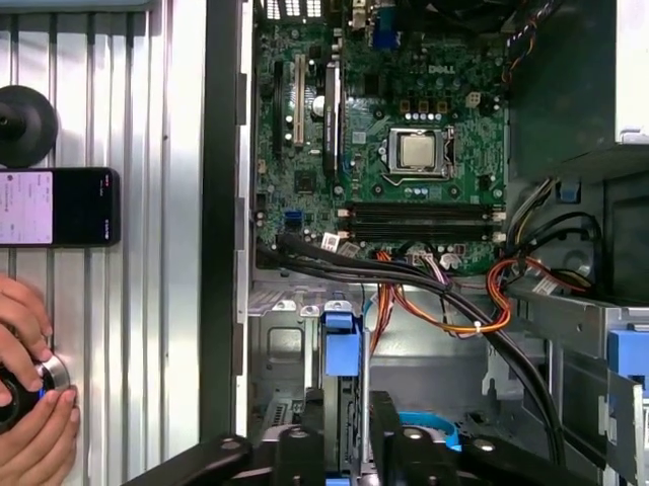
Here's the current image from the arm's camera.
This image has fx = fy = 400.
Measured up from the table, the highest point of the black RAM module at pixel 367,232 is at 2.2 centimetres.
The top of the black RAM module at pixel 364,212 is 2.4 centimetres above the table.
